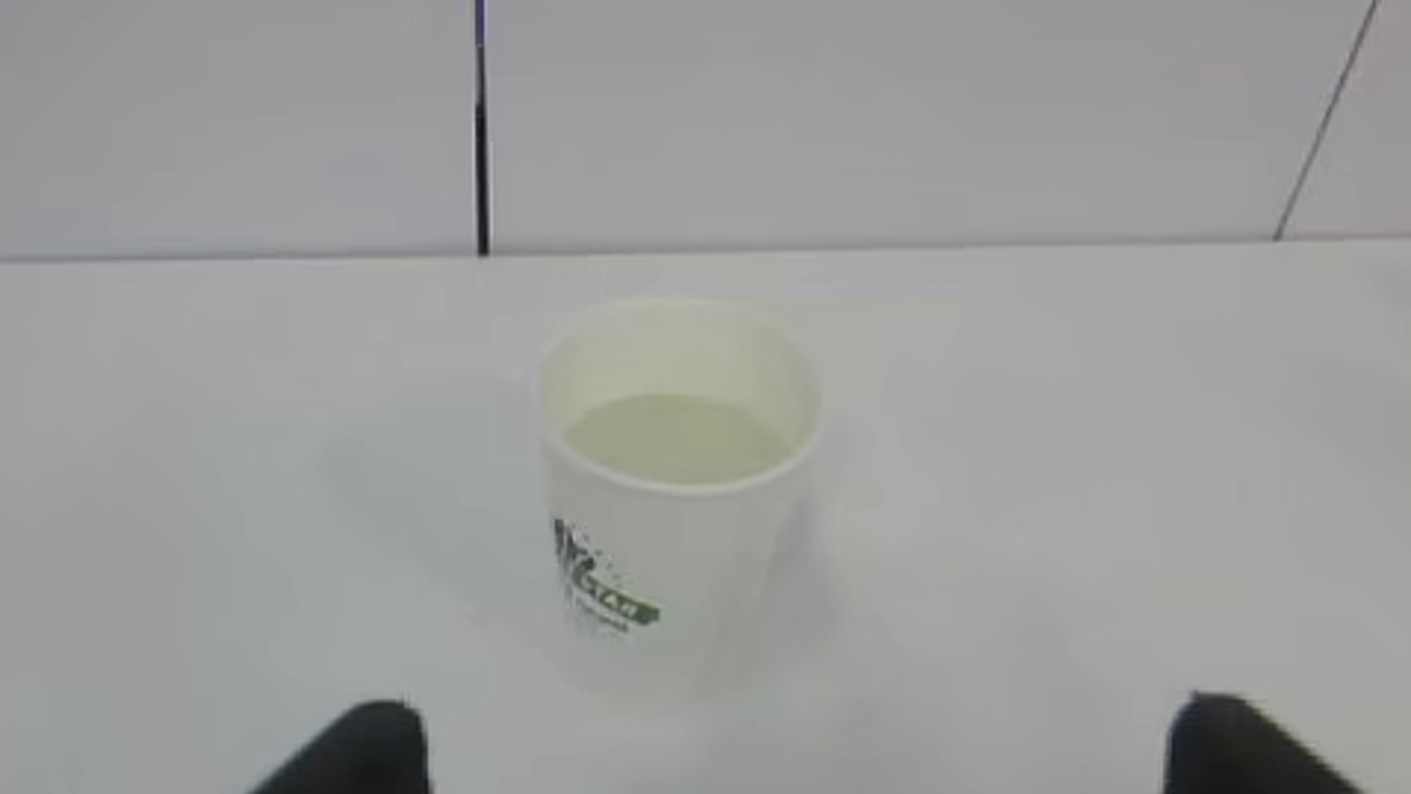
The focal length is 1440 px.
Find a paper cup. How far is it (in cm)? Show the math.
Location: (677, 405)
Edge pixels: (670, 303), (707, 685)
Apparent size = sqrt((707 - 670)**2 + (685 - 303)**2) = 384 px
Real size ~ 10.8 cm
Distance from the camera = focal length * real size / apparent size = 1440 * 10.8 / 384 = 40.5 cm
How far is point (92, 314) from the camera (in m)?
0.510
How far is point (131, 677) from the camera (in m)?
0.383
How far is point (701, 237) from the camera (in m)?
0.643
